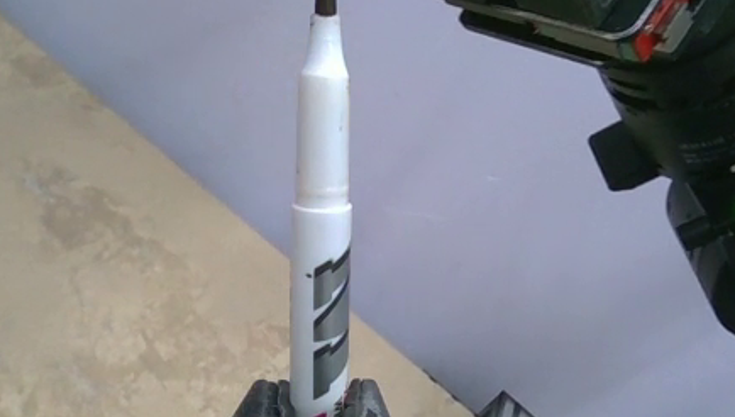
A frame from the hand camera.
In this image, which is closer: the point at (534,58) or the point at (153,26)?
Answer:
The point at (534,58).
In this image, which is closer: the point at (222,297) or the point at (703,194)?
Answer:
The point at (703,194).
In this image, which is closer: the point at (176,63) or the point at (618,170)?
Answer:
The point at (618,170).
